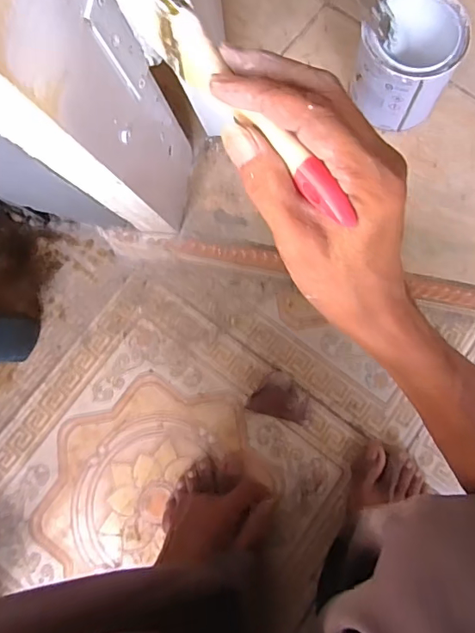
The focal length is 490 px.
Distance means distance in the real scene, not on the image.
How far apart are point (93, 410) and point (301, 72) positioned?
1.717 ft

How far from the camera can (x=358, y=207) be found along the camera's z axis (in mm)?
199

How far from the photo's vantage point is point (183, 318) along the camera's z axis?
624mm

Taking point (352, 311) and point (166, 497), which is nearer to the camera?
point (352, 311)

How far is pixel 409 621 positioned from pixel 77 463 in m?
0.51

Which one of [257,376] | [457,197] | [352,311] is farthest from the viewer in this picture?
[257,376]

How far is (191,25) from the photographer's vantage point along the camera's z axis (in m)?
0.20

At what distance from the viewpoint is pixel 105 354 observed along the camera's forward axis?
0.64m

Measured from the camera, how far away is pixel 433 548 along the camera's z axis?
20.8 centimetres

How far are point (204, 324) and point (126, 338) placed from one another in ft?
0.32

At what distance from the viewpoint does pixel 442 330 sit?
0.58 meters

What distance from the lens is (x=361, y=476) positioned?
22.57 inches

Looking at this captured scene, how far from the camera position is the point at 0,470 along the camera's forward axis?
2.127 feet

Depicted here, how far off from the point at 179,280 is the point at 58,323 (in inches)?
6.22

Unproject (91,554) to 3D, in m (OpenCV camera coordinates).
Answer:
(-0.156, 0.257, 0.629)

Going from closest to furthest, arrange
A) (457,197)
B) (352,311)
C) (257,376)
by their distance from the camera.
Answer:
(352,311) → (457,197) → (257,376)

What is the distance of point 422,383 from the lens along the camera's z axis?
0.26m

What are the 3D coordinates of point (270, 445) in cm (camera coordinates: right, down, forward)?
(4.5, 14.4, 60.6)

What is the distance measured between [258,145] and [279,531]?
497mm

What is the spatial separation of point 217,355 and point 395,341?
1.271 feet

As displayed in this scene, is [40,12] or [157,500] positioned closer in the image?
[40,12]

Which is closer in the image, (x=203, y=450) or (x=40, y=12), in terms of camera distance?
(x=40, y=12)

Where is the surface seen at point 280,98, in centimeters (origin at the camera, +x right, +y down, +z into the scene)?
(1.8, -9.0, 18.6)
